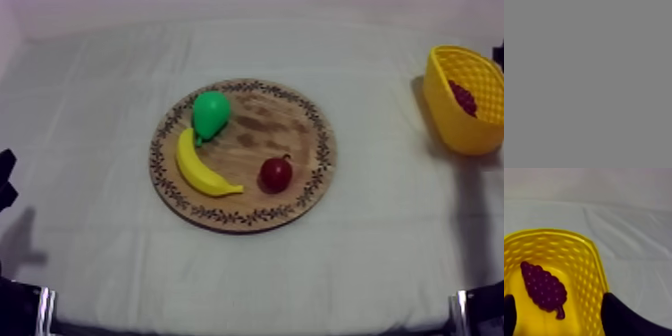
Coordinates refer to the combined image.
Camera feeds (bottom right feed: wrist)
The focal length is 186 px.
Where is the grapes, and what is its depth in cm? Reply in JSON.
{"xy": [543, 289], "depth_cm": 32.9}
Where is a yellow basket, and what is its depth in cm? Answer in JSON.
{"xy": [544, 232], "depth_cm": 32.8}
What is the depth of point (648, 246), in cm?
50.5
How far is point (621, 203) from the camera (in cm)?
57.7
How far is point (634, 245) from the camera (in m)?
0.495
